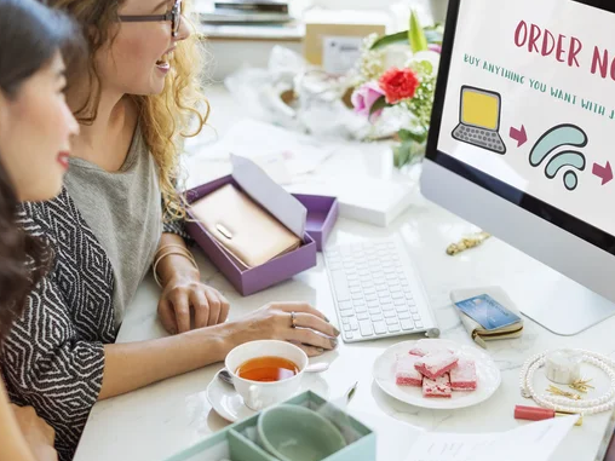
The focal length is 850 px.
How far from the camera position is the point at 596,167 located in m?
1.20

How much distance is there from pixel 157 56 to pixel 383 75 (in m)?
0.61

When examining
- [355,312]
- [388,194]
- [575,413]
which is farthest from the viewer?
[388,194]

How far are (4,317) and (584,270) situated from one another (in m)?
0.80

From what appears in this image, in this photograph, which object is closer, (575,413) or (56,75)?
(56,75)

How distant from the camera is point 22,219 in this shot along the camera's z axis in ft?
3.89

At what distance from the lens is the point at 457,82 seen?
140cm

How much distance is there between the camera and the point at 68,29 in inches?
35.6

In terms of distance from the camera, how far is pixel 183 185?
1637mm

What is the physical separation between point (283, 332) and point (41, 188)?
482 millimetres

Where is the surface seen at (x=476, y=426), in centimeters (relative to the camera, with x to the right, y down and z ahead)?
(22, 26, 111)

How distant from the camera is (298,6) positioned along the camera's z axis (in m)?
2.55

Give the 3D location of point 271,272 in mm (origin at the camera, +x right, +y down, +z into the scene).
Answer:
(-60, 71, 1424)

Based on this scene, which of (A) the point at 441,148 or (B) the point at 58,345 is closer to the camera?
(B) the point at 58,345

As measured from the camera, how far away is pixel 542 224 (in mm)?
1290

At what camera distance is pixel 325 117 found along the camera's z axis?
2.07 meters

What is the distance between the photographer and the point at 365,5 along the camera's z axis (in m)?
2.59

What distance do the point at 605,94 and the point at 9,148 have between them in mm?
778

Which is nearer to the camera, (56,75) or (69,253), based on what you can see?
(56,75)

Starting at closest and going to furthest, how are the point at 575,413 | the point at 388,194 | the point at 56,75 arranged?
1. the point at 56,75
2. the point at 575,413
3. the point at 388,194

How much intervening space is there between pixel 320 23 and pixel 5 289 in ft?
4.95

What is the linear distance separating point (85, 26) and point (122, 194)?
287 millimetres

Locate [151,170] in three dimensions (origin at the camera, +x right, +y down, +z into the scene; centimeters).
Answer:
(-28, -11, 155)
